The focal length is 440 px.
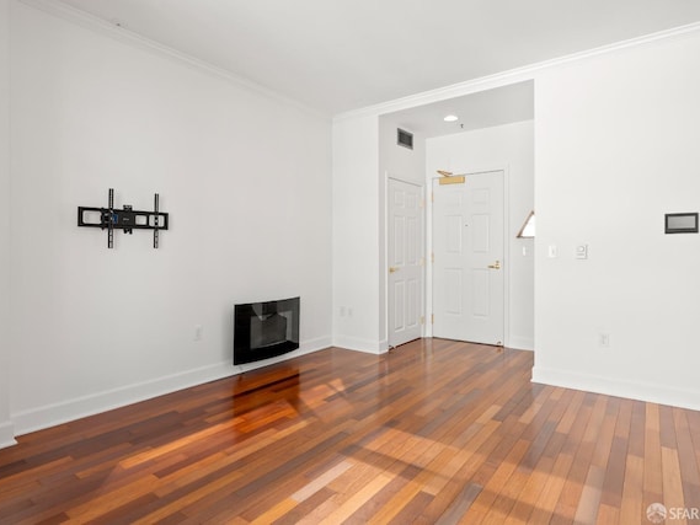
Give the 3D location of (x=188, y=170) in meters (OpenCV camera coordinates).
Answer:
(-1.42, -0.81, 3.83)

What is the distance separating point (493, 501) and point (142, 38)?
13.1 feet

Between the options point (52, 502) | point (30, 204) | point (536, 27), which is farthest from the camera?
point (536, 27)

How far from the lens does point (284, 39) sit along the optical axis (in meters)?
3.54

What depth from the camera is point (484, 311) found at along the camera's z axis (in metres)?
5.72

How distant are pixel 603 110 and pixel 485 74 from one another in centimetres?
109

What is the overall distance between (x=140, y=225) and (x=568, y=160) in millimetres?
3679

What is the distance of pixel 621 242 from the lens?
12.3 ft

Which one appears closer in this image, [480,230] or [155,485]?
[155,485]

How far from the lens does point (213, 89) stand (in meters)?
4.05

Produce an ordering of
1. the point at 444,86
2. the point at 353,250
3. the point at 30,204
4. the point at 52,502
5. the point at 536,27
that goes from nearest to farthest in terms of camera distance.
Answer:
the point at 52,502 < the point at 30,204 < the point at 536,27 < the point at 444,86 < the point at 353,250

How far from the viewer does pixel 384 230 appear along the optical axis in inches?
209

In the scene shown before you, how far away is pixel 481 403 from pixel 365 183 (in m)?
2.85

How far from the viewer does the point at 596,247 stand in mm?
3864

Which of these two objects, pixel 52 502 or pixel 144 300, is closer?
pixel 52 502

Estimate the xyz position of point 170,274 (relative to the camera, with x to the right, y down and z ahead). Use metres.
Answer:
(-1.52, 0.10, 3.69)

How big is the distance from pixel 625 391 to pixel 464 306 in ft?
7.65

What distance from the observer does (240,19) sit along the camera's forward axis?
3216mm

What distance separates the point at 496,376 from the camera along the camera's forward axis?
167 inches

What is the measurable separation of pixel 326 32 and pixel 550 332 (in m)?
3.22

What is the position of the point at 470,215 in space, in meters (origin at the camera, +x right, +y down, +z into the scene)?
(1.57, -0.61, 5.83)

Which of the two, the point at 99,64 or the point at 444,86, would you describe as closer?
the point at 99,64

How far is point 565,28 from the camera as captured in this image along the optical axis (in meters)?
3.42
